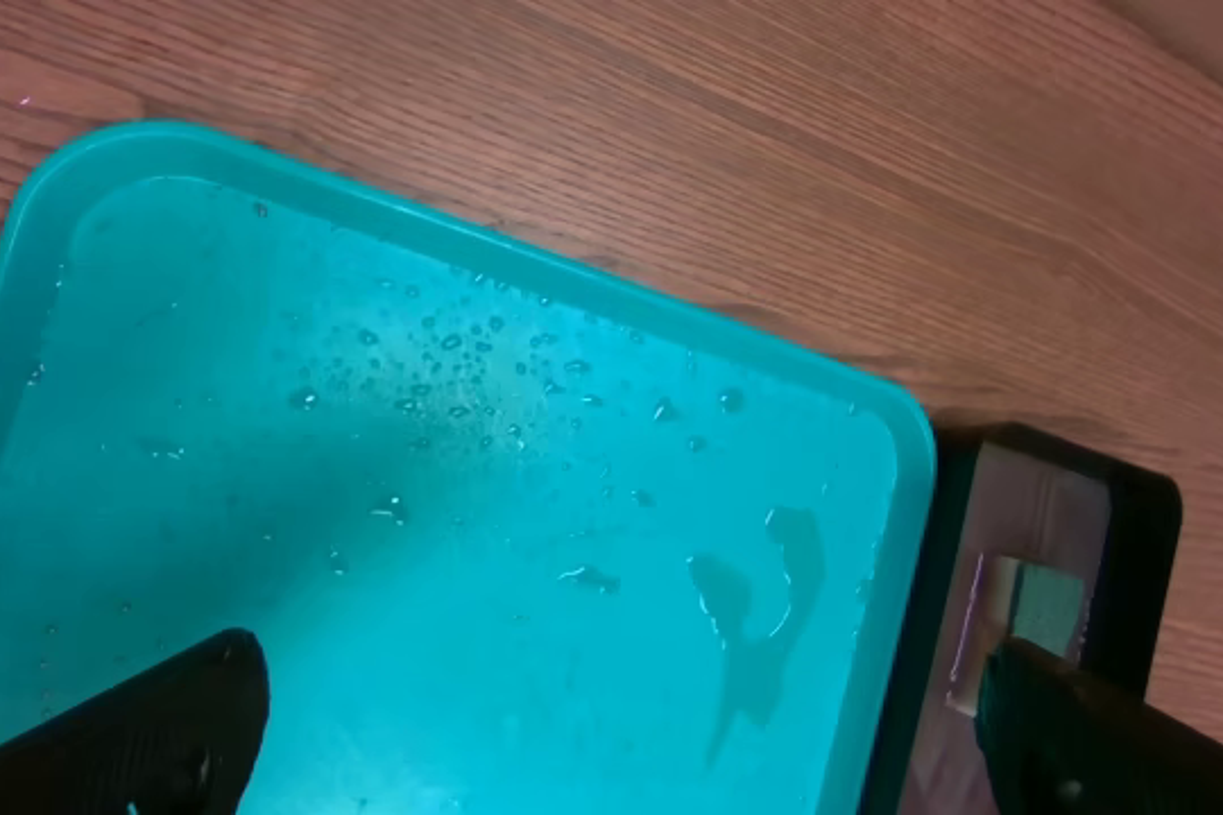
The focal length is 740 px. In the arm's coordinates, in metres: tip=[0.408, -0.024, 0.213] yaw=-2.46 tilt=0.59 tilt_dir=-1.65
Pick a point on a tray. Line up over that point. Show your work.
Tray: pixel (336, 429)
Going straight down, the gripper lands at: (391, 472)
Gap right in the image ~ -0.021 m
Gap up in the image ~ 0.017 m
Image right, in the arm's axes = (cos(yaw), sin(yaw)) = (cos(-2.46), sin(-2.46)) = (-0.777, -0.630)
Image up, in the arm's axes = (-sin(yaw), cos(yaw)) = (0.630, -0.777)
Move = gap right * image right + gap up * image up = -0.021 * (-0.777, -0.630) + 0.017 * (0.630, -0.777) = (0.027, 0.000) m
Target = tip + move = (0.408, -0.024) + (0.027, 0.000) = (0.435, -0.024) m
Distance to move = sqrt(0.027**2 + 0.000**2) = 0.027 m
Lined up before the move (within 0.02 m)? 0.027 >= 0.02, so no
